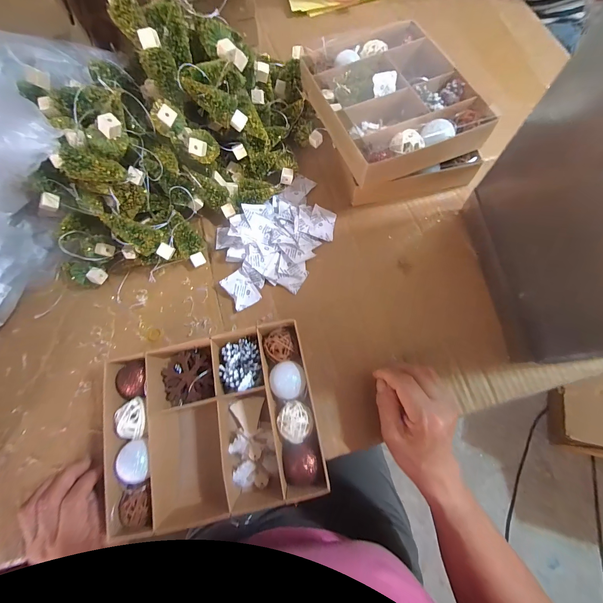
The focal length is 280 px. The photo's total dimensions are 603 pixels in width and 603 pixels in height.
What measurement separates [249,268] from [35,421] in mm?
310

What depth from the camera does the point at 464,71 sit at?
0.48 meters

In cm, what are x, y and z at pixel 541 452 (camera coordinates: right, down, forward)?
(78.3, 49.1, 91.9)

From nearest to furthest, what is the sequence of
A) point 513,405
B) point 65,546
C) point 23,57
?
point 65,546 < point 23,57 < point 513,405

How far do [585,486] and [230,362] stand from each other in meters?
1.20

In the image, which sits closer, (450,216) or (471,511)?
(471,511)

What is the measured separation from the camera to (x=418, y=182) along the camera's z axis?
39.3cm

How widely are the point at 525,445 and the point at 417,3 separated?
1.21 m

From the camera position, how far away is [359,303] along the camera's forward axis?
1.122ft

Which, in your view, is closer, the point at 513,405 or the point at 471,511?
the point at 471,511

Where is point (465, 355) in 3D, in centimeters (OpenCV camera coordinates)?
(18.3, 6.0, 31.4)

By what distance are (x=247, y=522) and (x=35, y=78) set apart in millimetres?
617

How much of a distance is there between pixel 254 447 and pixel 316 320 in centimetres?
15.3

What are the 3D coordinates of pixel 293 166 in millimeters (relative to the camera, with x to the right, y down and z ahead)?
(-11, -189, 396)

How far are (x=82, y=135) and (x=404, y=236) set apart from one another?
0.38m

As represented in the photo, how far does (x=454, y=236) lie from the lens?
35.4 cm

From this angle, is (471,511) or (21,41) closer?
(471,511)

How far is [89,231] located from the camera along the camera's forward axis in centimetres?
35.7

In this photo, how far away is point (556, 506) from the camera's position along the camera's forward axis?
2.873 feet

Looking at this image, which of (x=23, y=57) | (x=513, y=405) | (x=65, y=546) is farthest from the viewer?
(x=513, y=405)

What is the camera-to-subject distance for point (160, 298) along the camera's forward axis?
1.206 feet

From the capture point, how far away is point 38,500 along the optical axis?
27.3 centimetres

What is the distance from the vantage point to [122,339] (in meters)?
0.35
